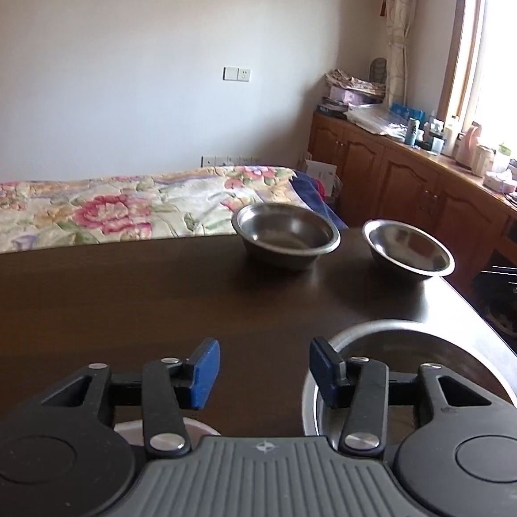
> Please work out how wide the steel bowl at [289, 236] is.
roughly 5in
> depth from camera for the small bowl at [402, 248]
roughly 18in
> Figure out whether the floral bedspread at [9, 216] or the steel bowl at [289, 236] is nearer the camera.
the steel bowl
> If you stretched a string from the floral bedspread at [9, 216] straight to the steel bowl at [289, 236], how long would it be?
roughly 38in
